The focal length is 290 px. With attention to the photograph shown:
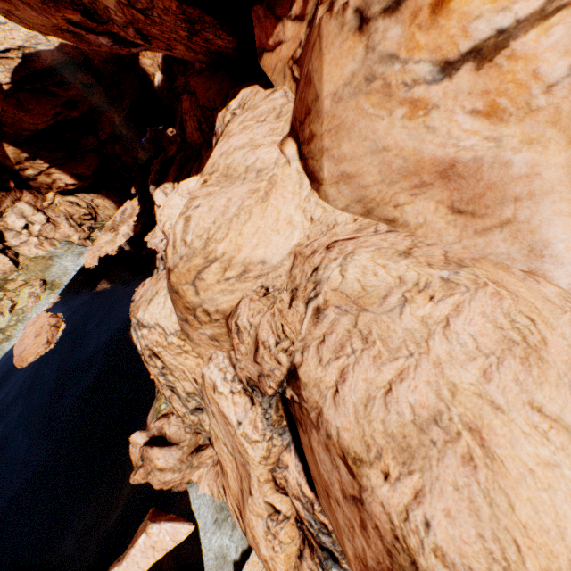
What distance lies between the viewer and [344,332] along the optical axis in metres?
3.80

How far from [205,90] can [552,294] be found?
18.6 meters

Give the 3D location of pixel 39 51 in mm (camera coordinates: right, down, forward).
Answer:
(-22963, -21879, 26672)

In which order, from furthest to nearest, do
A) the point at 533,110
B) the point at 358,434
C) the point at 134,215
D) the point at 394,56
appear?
the point at 134,215 → the point at 394,56 → the point at 533,110 → the point at 358,434

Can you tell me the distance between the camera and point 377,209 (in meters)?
5.30

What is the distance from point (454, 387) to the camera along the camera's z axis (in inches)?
117

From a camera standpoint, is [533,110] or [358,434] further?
[533,110]

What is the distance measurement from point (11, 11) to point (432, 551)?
25846mm

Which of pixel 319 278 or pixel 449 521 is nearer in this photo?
pixel 449 521

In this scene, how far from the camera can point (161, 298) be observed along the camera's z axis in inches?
318

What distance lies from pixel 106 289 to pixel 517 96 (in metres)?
26.6

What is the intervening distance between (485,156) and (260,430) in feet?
22.1

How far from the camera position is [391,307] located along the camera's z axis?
369 centimetres

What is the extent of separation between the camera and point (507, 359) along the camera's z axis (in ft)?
9.70

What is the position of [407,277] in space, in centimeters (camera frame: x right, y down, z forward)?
(160, -10, 376)

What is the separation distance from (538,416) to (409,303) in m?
1.58

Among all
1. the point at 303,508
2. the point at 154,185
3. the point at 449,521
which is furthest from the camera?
the point at 154,185

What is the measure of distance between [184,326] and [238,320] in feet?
8.53

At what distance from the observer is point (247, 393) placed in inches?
272

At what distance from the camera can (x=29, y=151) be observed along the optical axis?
27734 mm

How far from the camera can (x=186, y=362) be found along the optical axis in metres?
8.02

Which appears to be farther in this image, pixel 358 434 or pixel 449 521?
pixel 358 434

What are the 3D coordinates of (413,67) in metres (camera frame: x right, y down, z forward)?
(1.86, -3.17, 4.15)
